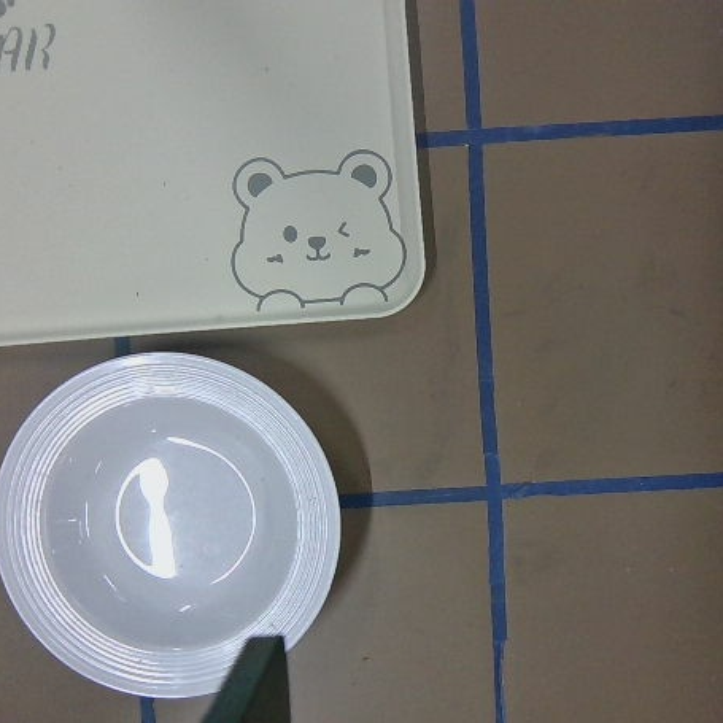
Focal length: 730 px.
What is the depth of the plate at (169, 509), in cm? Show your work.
True size ≈ 22.1 cm
Edge pixels: (15, 606), (314, 438)
Size in pixels = sqrt((314 - 15)^2 + (606 - 438)^2) = 343 px
Depth = focal length * true size / size in pixels = 730 * 22.1 / 343 = 47.0 cm
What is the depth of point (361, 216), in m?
0.49
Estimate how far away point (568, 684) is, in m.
0.51
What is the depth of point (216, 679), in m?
0.48
